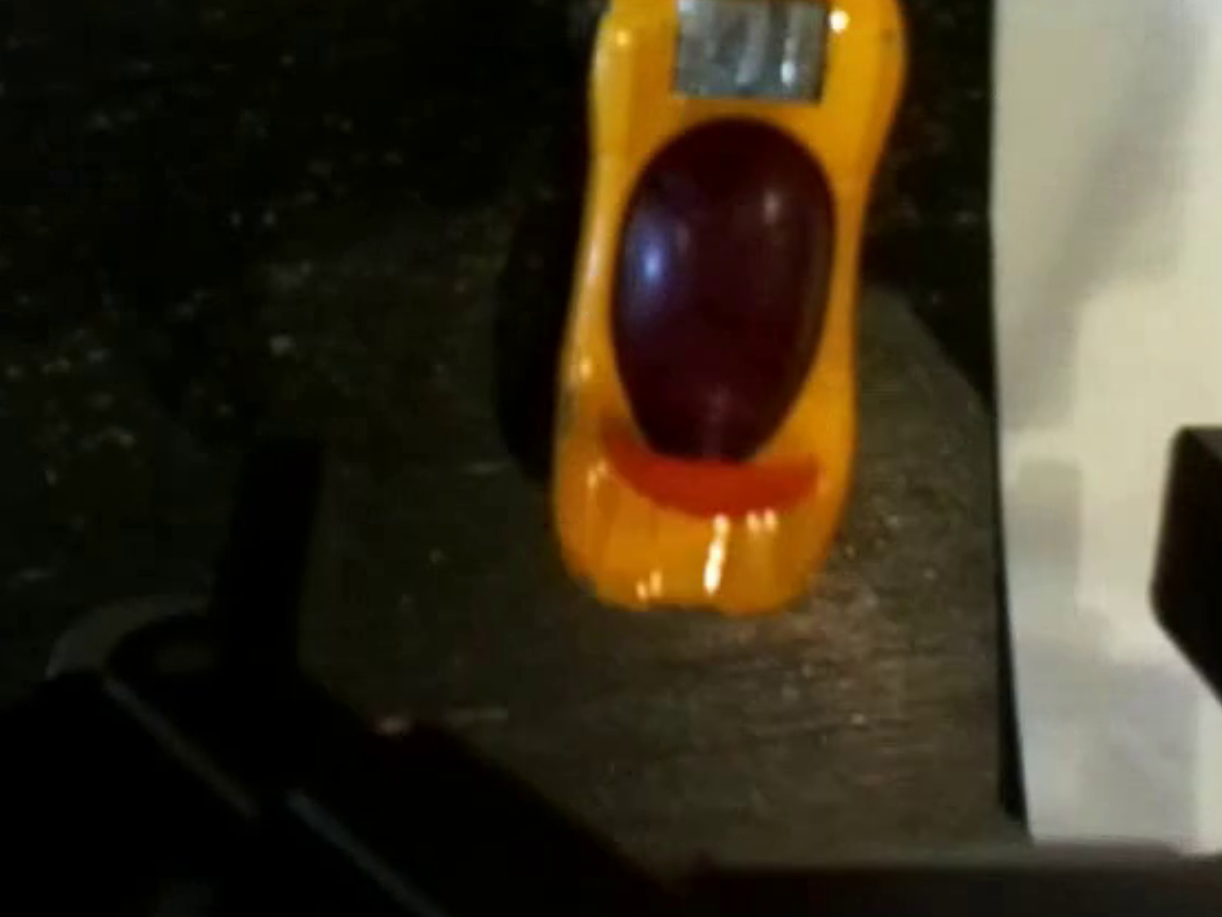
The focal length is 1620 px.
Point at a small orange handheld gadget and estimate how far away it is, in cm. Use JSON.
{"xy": [756, 32], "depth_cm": 15.4}
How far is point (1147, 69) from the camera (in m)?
0.17
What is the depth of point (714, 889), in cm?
9.3
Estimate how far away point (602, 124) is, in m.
0.16
